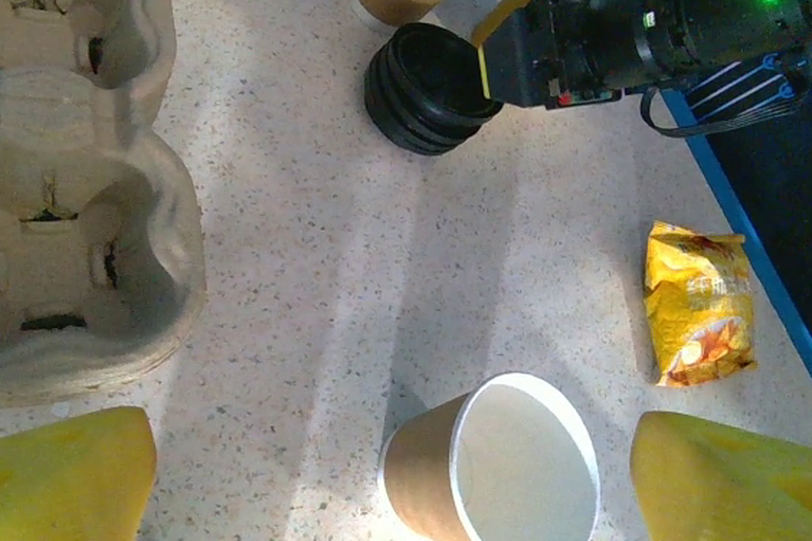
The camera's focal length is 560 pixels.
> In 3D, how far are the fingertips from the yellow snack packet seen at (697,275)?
0.445 metres.
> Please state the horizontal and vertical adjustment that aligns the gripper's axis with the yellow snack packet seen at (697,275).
0.251 metres to the right and 0.164 metres down.
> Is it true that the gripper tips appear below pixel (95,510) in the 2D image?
No.
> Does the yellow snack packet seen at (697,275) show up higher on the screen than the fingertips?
Yes.
